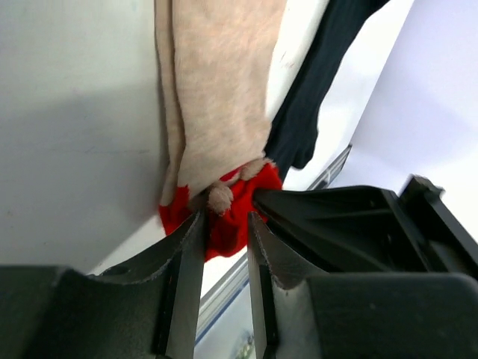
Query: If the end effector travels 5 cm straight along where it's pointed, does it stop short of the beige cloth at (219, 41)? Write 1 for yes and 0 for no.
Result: 0
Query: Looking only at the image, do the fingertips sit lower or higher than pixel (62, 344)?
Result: higher
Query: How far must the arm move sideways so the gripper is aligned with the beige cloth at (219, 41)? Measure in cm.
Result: 0.2 cm to the left
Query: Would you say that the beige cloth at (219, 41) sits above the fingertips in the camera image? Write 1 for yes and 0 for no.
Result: 1
